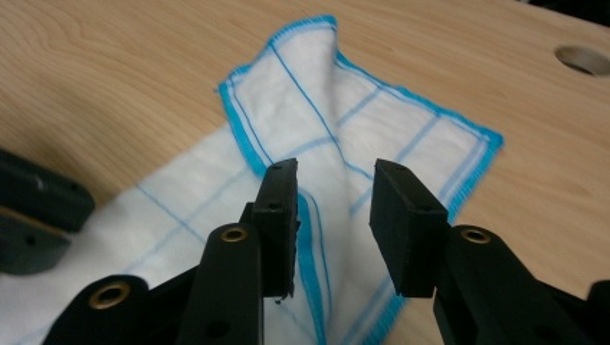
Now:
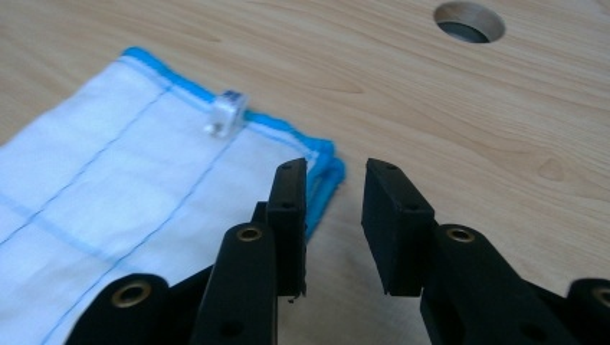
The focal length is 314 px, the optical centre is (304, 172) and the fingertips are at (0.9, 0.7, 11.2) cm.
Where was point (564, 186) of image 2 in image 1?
out of view
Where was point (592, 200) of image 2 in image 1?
out of view
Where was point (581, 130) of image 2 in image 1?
out of view
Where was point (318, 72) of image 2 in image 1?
[469, 79]
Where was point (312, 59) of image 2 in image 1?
[463, 70]
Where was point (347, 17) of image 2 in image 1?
[484, 46]
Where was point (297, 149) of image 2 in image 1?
[471, 133]
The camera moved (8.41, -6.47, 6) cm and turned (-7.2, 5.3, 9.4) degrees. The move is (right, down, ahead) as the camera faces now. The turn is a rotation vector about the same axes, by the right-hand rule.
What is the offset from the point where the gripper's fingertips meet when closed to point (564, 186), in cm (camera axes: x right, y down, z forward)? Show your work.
Match in image 1: out of view, so can't triangulate
Estimated depth ≈ 15.3 cm
Right of the camera = (x − centre x) × depth / focal length = (564 − 304) × 15.3 / 314 = 12.7 cm
Down from the camera = (y − centre y) × depth / focal length = (186 − 172) × 15.3 / 314 = 0.7 cm
From the fingertips = (right, down, depth) − fingertips = (12.7, 0.7, 15.3) − (0.9, 0.7, 11.2) = (11.8, 0.0, 4.1) cm
Between the fingers? no
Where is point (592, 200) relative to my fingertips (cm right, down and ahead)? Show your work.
Match in image 1: out of view, so can't triangulate
Estimated depth ≈ 14.9 cm
Right of the camera ≈ 13.8 cm
Down from the camera ≈ 1.4 cm
From the fingertips = (right, down, depth) − fingertips = (13.8, 1.4, 14.9) − (0.9, 0.7, 11.2) = (12.9, 0.7, 3.7) cm
Between the fingers? no
